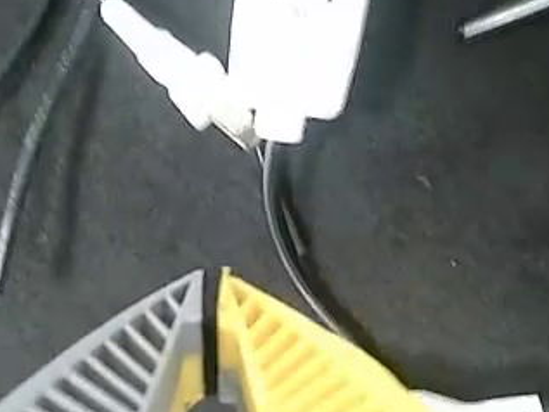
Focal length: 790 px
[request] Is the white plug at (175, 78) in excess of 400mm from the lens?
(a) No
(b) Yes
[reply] a
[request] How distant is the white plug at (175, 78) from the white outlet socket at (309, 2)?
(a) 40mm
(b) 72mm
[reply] a
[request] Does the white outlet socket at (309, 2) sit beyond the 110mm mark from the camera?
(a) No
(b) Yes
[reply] b
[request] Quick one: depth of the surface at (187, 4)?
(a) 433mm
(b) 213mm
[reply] b
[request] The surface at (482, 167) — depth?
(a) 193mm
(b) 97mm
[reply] a
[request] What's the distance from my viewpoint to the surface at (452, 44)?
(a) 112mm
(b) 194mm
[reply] b
